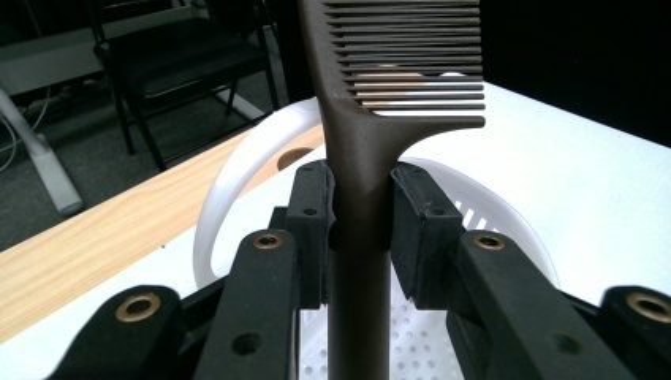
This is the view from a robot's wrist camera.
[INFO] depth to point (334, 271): 10.2 centimetres
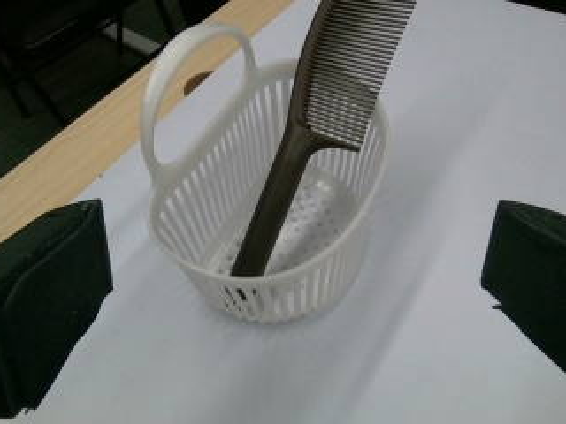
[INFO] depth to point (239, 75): 36.6 centimetres
